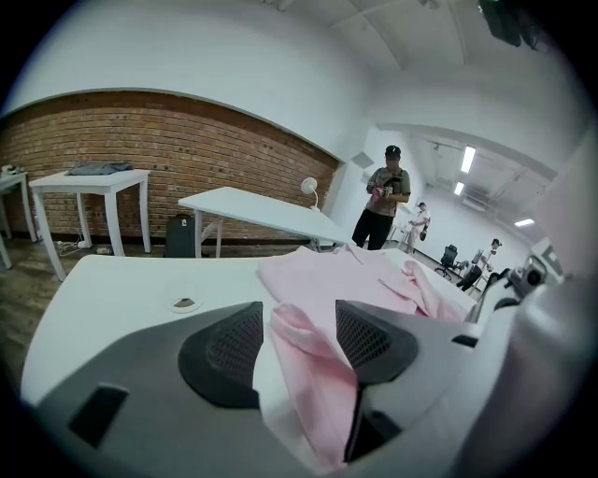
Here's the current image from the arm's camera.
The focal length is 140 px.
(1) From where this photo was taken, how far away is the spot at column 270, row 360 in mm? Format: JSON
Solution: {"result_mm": 114}
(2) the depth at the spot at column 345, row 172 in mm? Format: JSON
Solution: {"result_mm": 1845}
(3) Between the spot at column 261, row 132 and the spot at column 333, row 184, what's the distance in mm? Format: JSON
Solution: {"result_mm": 1231}
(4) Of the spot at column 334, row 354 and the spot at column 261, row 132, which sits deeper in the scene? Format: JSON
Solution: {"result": "spot at column 261, row 132"}
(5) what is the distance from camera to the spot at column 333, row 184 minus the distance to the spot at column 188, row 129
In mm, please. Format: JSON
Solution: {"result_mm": 1173}
